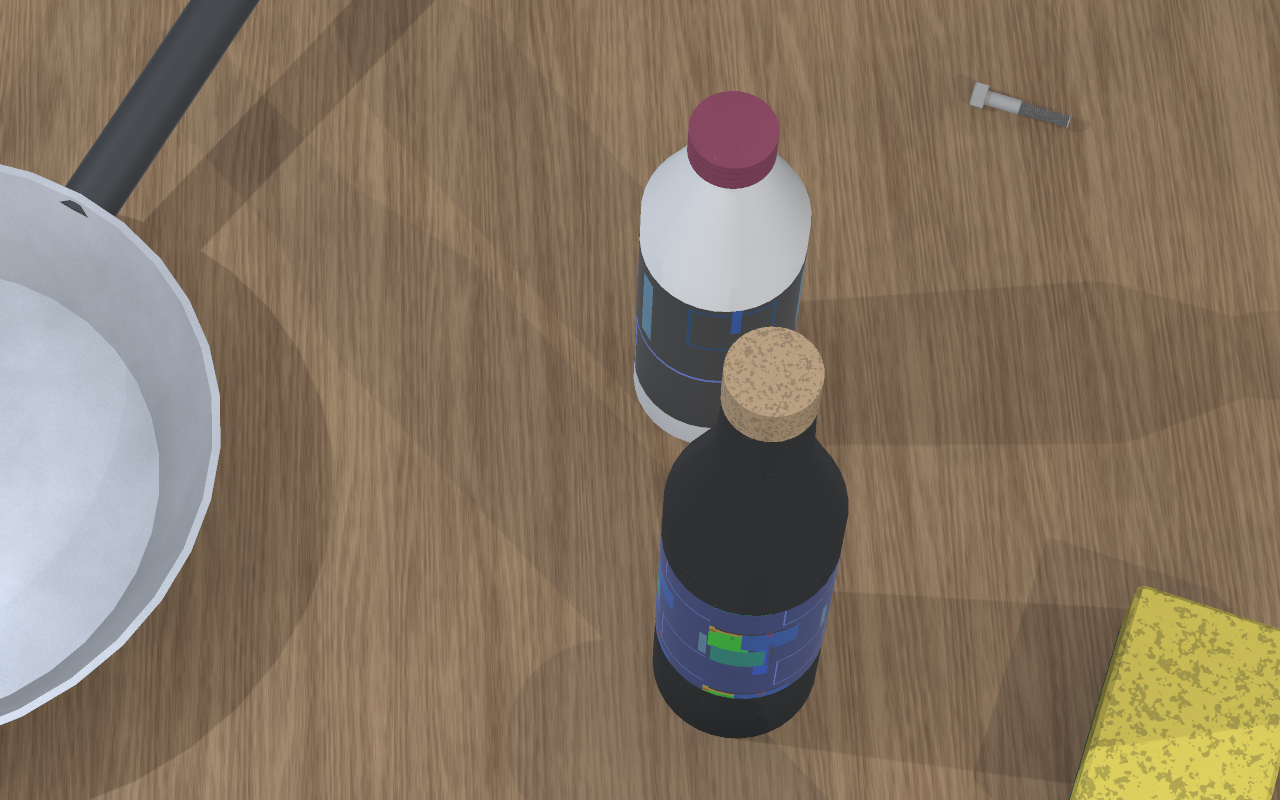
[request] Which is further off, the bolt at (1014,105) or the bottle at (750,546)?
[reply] The bolt.
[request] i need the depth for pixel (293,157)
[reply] 1.179 m.
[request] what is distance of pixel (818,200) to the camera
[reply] 1.175 m.
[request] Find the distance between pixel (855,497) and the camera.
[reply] 1.118 m.
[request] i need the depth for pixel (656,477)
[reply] 1.120 m.
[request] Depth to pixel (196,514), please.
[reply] 1.060 m.
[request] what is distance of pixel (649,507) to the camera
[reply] 1.114 m.
